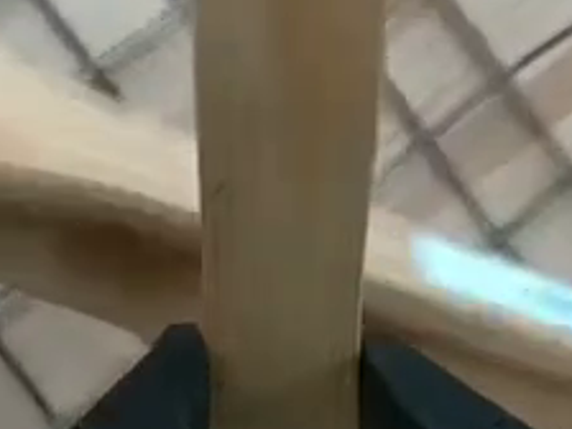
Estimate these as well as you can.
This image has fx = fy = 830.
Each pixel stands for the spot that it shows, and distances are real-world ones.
line length the spot at pixel (478,131) to the spot at pixel (422,333):
75 mm
far object the spot at pixel (524,14) vs the spot at pixel (52,8):
the spot at pixel (524,14)
camera-to-spot at pixel (422,333) distance:
140 mm
closest to lens, the spot at pixel (409,26) or the spot at pixel (269,381):
the spot at pixel (269,381)
the spot at pixel (174,90) z distance from camera:
182 mm
the spot at pixel (478,131) depth estimate:
200 mm
range the spot at pixel (409,26) to the spot at pixel (52,8):
82 mm
